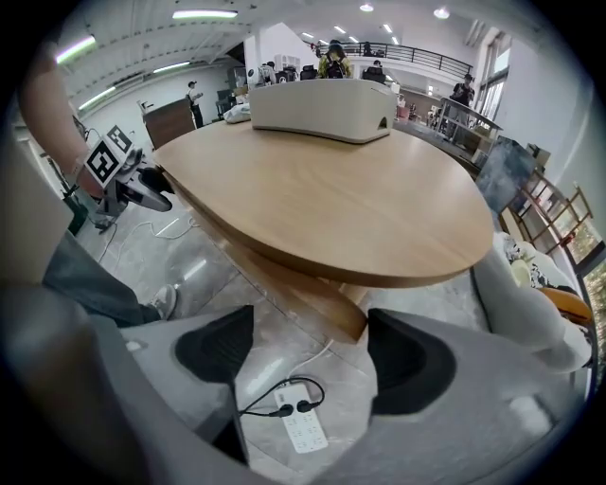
Question: Next, the distance between the surface at (397, 199) and the surface at (277, 342).
Options: 0.48 meters | 0.30 meters
Answer: 0.48 meters

Question: what depth is the surface at (397, 199) at
Options: 0.09 meters | 0.05 meters | 0.02 meters
Answer: 0.09 meters

Question: How far is the surface at (256, 365) located from the surface at (197, 301)?
Options: 0.32 meters | 0.50 meters
Answer: 0.32 meters

